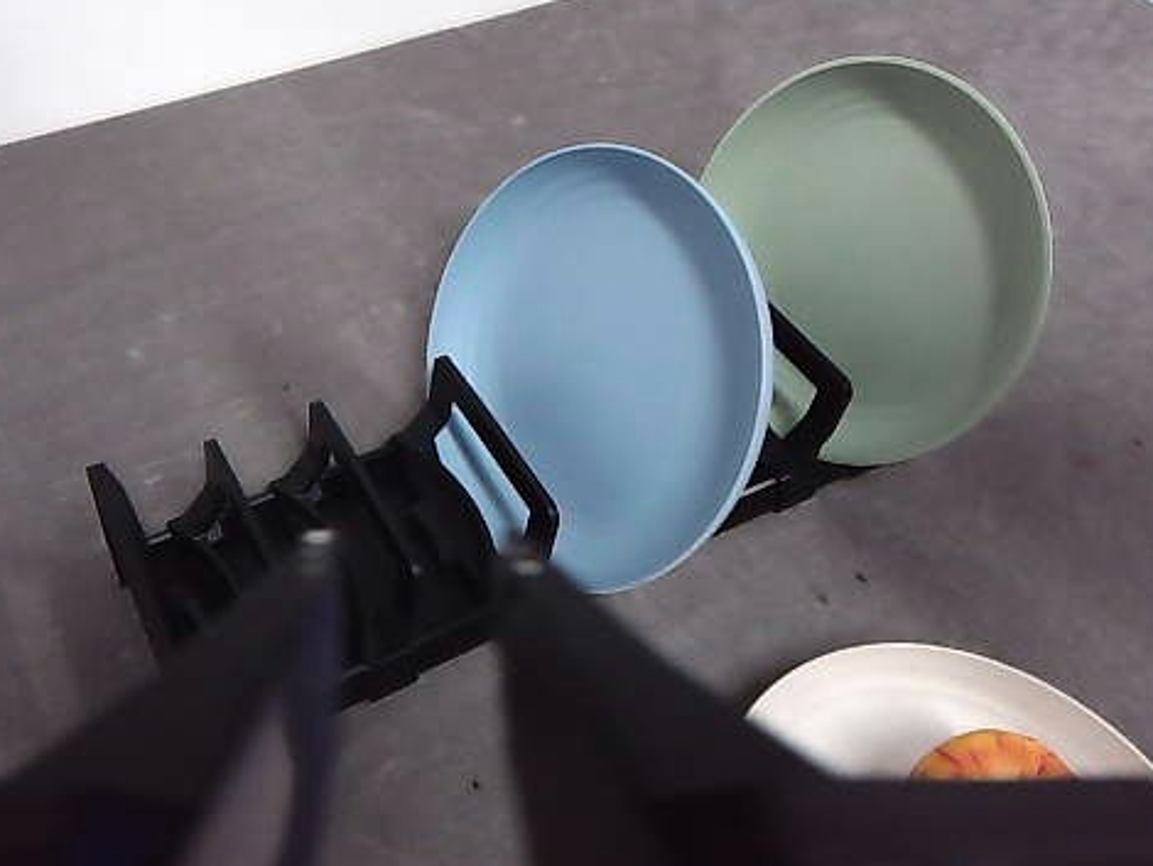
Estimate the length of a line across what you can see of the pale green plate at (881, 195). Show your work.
Real size: about 18.7 cm
Opposite edges: (821, 67), (975, 420)
Size in the image = sqrt((975 - 821)^2 + (420 - 67)^2) = 385 px
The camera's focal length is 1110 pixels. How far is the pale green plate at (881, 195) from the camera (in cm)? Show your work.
Distance = focal length * real size / size in the image = 1110 * 18.7 / 385 = 53.9 cm
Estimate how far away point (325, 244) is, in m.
0.710
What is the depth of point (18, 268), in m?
0.685
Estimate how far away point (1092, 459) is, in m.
0.600
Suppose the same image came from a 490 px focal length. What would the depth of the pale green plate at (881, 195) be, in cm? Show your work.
Distance = focal length * real size / size in the image = 490 * 18.7 / 385 = 23.8 cm
